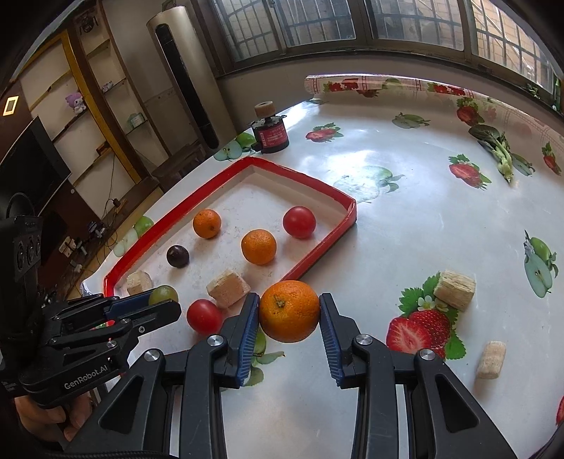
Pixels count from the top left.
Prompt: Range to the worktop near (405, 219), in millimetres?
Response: 210

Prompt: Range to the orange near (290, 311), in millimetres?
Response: 104

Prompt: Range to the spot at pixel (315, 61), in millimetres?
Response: 1036

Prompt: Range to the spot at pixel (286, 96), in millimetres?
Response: 1393

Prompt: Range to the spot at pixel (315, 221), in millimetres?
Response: 216

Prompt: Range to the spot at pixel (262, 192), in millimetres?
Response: 292

